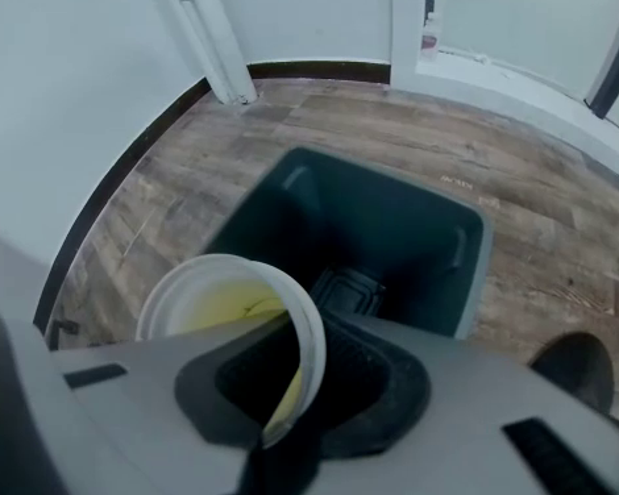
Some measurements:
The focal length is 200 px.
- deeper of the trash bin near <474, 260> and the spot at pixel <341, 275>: the spot at pixel <341, 275>
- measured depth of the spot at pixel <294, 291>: 0.10 meters
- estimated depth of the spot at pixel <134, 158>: 0.74 meters
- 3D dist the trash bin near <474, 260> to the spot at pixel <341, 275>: 0.27 meters
